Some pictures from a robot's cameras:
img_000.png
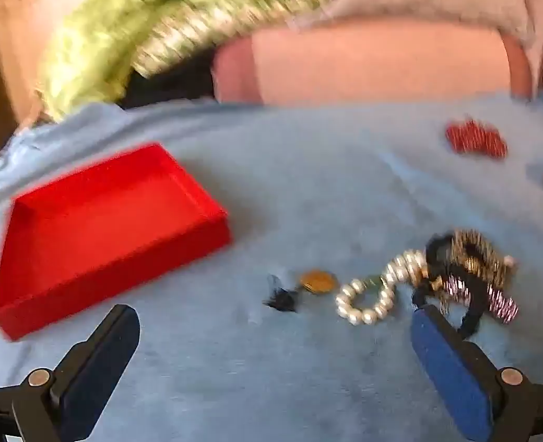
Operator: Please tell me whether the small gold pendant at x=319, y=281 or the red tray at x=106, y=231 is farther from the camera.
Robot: red tray
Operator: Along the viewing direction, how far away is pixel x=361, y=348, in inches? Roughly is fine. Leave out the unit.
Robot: 7
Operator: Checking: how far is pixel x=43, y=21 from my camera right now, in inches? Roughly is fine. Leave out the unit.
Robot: 30
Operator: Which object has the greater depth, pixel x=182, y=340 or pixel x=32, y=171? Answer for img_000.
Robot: pixel x=32, y=171
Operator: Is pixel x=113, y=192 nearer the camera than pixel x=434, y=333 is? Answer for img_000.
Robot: no
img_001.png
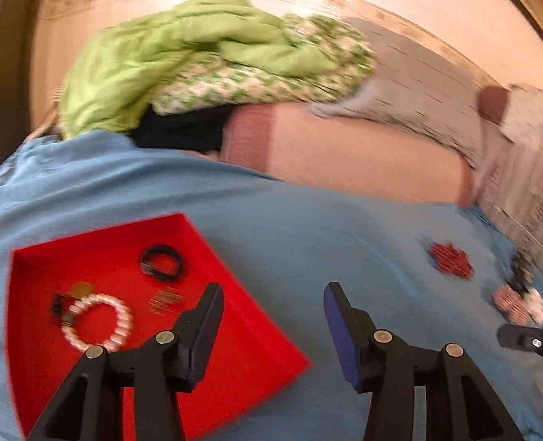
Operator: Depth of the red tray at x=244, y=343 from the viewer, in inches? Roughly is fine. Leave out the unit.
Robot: 8
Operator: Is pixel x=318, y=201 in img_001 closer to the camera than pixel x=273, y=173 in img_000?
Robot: no
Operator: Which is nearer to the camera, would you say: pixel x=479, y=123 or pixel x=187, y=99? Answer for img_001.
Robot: pixel x=187, y=99
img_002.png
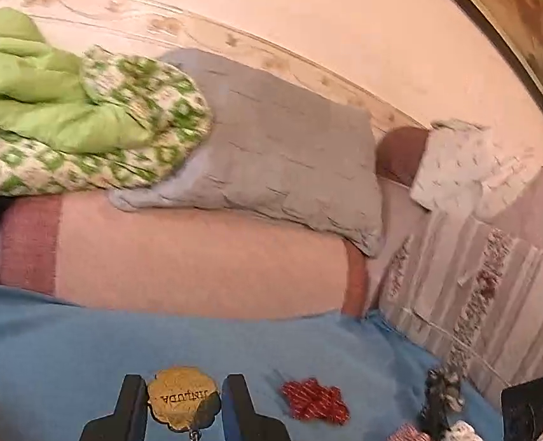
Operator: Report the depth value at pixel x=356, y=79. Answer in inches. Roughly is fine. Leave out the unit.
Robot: 45
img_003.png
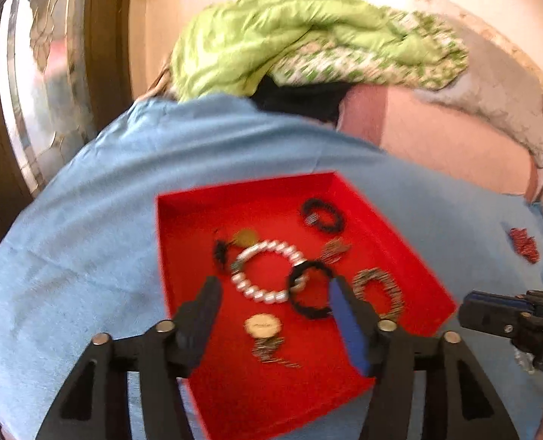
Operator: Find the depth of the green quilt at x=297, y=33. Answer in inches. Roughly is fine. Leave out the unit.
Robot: 18
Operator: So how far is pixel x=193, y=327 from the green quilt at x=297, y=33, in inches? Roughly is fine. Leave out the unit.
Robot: 26
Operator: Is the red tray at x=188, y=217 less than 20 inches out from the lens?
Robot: yes
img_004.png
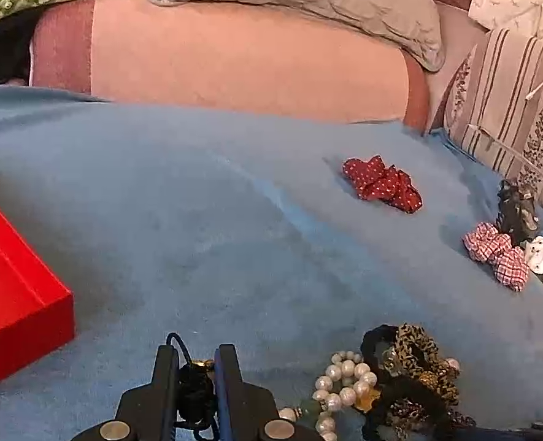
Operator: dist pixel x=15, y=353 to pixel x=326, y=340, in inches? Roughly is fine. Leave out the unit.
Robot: 7
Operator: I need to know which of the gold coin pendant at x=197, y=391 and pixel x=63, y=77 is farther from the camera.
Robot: pixel x=63, y=77
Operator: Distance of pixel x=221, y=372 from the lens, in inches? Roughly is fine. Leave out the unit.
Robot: 4
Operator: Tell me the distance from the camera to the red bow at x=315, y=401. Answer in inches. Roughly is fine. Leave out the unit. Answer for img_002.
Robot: 19
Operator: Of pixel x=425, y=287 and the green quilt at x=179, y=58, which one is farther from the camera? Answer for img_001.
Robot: green quilt at x=179, y=58
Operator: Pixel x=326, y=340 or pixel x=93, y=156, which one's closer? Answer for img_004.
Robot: pixel x=326, y=340
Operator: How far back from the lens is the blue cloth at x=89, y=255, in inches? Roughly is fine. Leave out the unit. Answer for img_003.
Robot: 8
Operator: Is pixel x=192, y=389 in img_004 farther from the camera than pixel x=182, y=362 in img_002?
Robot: no
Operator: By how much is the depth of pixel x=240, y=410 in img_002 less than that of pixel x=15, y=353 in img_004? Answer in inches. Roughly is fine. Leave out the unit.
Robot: 2
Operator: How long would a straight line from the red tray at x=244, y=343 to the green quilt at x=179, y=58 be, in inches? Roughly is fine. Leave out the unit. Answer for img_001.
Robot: 24
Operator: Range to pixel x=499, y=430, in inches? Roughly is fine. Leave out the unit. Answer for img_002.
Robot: 21
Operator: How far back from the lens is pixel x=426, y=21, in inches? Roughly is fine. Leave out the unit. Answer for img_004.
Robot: 29
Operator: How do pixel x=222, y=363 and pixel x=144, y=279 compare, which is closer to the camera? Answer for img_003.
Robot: pixel x=222, y=363
